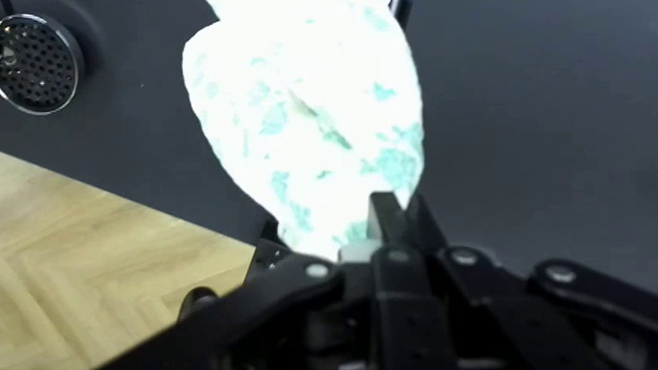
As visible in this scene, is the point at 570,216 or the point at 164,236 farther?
the point at 164,236

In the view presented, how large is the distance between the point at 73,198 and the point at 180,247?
1.005 ft

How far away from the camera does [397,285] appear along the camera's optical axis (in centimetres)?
11.7

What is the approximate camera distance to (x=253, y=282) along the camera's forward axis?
116 mm

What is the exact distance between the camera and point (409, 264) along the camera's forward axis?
0.416 ft

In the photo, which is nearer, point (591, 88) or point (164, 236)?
point (591, 88)

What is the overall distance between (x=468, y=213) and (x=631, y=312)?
468mm

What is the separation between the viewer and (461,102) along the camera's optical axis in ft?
1.72

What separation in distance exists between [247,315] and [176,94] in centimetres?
47.0

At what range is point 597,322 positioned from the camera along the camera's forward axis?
0.12 meters

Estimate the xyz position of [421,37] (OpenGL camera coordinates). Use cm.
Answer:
(7.8, 12.5, -50.1)

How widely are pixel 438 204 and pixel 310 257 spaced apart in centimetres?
46.1

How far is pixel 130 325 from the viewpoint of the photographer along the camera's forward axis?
1660 mm

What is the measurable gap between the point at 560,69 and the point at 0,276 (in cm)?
163.1

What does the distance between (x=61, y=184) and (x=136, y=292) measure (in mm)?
362

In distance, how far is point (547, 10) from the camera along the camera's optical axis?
0.48 meters

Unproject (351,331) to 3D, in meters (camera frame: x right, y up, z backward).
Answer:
(0.005, -0.031, -0.125)

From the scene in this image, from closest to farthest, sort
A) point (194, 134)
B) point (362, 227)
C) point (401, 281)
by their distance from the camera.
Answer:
point (401, 281), point (362, 227), point (194, 134)

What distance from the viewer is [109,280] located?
159.5 centimetres

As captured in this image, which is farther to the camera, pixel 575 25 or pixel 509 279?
pixel 575 25

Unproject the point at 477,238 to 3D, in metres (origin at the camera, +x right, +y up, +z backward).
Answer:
(0.144, -0.052, -0.586)

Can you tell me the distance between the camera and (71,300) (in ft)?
5.37

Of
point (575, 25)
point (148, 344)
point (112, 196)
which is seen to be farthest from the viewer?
point (112, 196)
